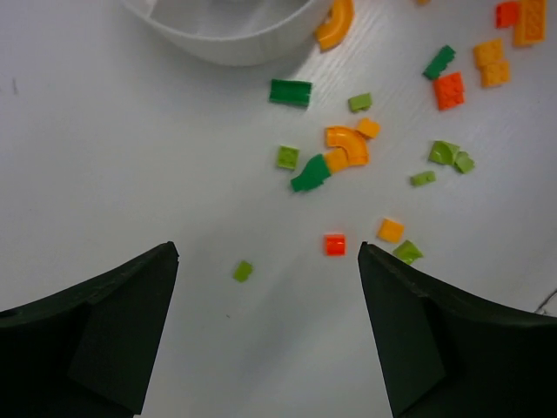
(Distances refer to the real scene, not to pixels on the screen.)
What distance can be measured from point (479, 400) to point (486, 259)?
263mm

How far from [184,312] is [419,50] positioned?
11.54 inches

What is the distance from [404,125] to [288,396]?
0.264m

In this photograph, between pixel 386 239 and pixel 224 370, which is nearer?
pixel 386 239

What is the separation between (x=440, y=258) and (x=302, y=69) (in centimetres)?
19.4

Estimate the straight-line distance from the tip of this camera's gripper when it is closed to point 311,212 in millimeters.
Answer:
141

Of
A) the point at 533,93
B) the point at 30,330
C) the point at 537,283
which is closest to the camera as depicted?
the point at 30,330

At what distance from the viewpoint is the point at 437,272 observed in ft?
0.958

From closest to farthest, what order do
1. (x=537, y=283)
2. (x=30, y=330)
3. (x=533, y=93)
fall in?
1. (x=30, y=330)
2. (x=533, y=93)
3. (x=537, y=283)

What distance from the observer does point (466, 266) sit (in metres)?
0.290

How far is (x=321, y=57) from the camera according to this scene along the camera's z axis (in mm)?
263

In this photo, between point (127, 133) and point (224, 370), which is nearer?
point (127, 133)

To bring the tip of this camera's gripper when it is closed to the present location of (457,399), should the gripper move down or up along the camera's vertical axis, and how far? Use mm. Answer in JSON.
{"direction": "down", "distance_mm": 21}

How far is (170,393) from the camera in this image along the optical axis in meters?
0.324

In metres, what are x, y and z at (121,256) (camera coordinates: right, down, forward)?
(-0.142, 0.042, 0.300)

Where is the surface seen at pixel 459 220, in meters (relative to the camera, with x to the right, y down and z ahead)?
(0.149, 0.010, 0.283)

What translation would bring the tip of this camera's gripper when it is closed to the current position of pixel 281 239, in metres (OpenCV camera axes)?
(0.006, 0.008, 0.142)

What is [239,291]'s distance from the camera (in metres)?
0.302

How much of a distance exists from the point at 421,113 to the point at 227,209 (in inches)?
6.89

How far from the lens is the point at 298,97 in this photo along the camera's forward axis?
0.259 metres

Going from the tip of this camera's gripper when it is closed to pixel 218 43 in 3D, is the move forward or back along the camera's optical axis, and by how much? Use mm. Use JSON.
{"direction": "forward", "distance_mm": 35}

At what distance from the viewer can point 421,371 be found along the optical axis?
0.278 feet

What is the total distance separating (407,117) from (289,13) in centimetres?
12.2

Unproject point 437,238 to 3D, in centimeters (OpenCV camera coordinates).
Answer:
(13.1, 2.4, 28.6)

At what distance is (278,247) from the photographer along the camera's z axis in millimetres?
293

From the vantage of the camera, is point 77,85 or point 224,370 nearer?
point 77,85

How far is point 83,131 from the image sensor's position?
28.0cm
